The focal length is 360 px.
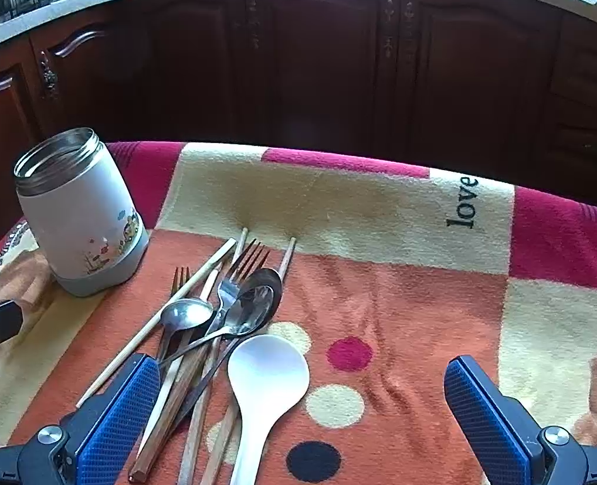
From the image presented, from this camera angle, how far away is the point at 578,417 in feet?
0.607

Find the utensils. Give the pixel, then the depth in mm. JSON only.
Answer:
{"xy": [222, 341], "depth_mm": 256}

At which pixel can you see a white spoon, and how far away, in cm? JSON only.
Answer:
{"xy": [263, 394], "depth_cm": 22.2}

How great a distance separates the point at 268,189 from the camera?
0.345 m

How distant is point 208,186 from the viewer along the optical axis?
359 millimetres

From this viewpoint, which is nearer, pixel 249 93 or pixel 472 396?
pixel 472 396

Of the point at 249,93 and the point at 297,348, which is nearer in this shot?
the point at 297,348

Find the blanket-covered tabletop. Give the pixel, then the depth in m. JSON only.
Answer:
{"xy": [586, 312], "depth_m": 0.241}

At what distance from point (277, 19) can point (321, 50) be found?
151mm

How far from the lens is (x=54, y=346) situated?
0.832 feet

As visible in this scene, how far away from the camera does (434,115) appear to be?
0.893m

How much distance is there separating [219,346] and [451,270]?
198mm

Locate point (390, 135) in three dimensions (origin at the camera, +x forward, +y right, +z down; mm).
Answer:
(979, 261, -306)

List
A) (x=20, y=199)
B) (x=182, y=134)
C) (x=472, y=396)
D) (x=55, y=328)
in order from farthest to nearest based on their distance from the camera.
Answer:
1. (x=182, y=134)
2. (x=55, y=328)
3. (x=20, y=199)
4. (x=472, y=396)

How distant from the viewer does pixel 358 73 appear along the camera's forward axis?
0.888 m

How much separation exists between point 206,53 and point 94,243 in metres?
0.897

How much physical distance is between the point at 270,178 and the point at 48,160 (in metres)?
0.219

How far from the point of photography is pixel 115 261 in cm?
29.3

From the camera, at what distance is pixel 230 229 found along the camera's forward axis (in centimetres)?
34.6

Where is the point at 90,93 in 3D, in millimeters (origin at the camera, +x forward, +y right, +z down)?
(877, -611, -448)
